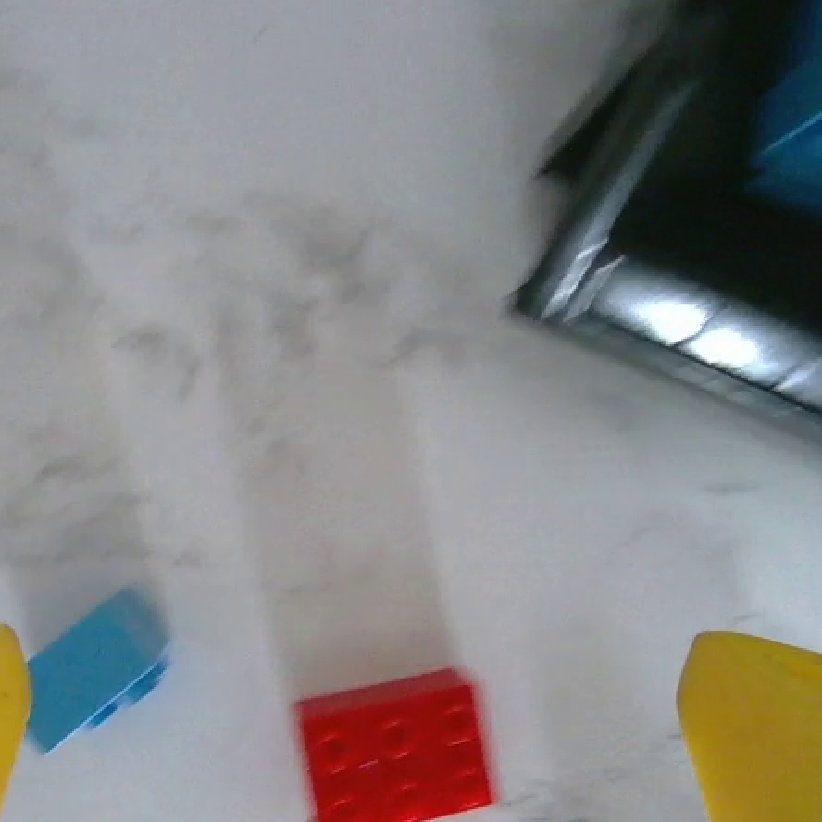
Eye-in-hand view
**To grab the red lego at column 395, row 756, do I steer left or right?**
right

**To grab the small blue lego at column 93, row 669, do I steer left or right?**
left

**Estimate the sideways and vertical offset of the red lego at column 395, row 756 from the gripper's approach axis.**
11 millimeters to the right / 85 millimeters down

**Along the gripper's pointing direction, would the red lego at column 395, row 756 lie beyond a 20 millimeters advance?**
yes

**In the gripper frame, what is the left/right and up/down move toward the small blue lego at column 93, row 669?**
60 millimeters to the left / 55 millimeters down

